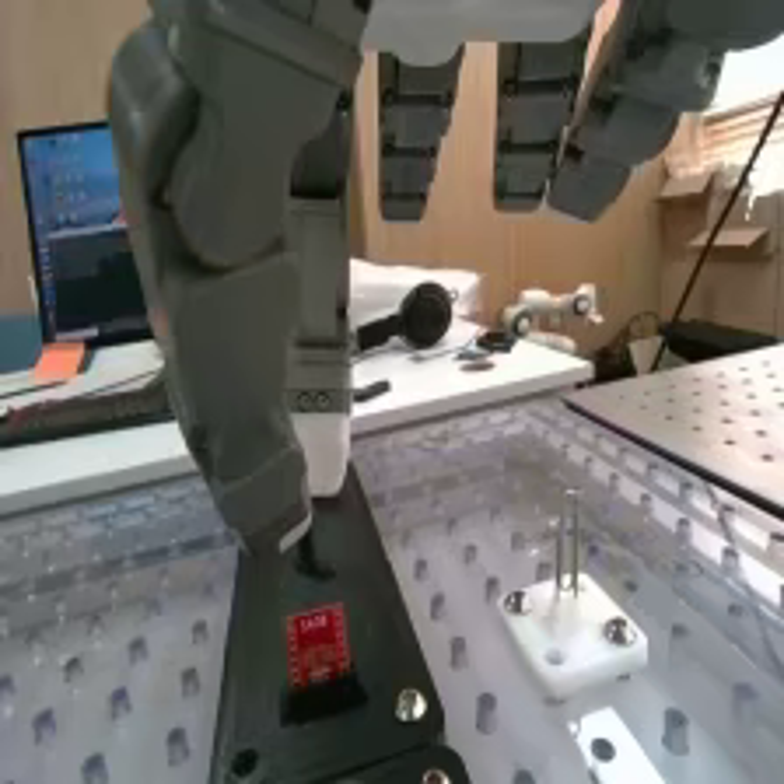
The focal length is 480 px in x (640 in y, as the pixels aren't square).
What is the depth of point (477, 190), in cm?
266.6
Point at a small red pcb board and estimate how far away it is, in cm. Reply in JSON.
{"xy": [316, 642], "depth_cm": 15.7}
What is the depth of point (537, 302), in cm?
257.9
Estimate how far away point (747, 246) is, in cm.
244.8
